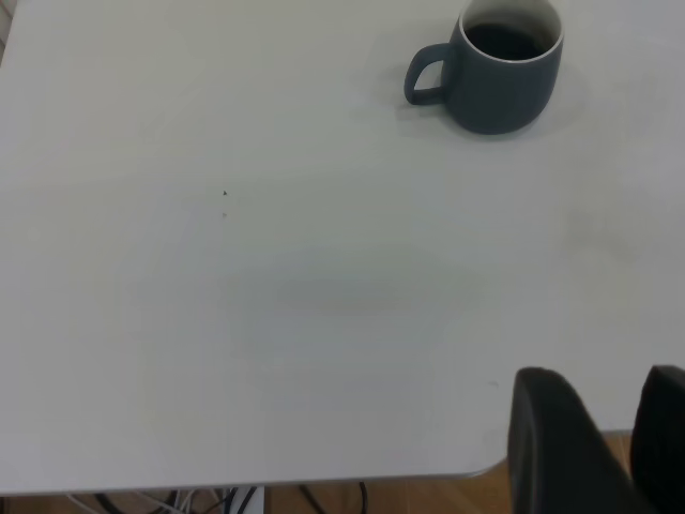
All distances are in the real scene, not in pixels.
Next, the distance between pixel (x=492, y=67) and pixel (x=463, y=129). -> 8.0 cm
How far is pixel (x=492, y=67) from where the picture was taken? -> 50.1 cm
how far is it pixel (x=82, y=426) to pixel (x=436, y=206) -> 31.5 cm
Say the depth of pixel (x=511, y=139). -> 56.9 cm
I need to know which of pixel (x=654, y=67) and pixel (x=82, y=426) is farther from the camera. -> pixel (x=654, y=67)
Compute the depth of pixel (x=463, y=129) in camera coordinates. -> 57.5 cm
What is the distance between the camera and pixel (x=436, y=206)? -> 54.1 cm
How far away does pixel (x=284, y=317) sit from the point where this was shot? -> 50.0 cm
